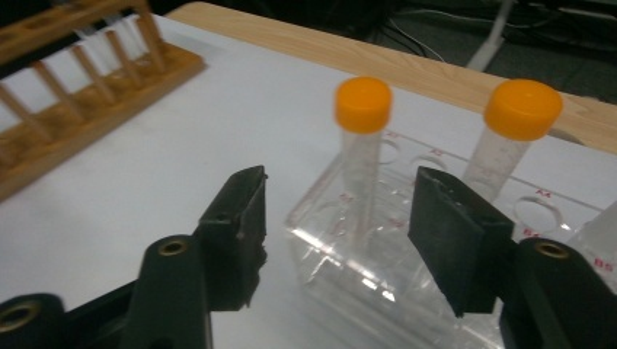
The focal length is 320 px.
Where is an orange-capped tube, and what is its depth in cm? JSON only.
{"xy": [523, 106], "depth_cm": 10.2}
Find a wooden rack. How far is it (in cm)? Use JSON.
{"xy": [54, 133], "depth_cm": 27.8}
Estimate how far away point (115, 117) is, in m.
0.296
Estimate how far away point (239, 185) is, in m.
0.088
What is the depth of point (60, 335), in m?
0.053
